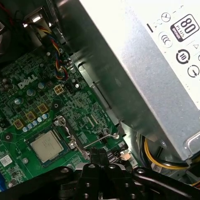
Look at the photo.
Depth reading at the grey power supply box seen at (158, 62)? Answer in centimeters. Around 7.6 cm.
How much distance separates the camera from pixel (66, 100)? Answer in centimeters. Looks like 21.3 cm.
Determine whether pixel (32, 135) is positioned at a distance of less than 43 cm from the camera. yes
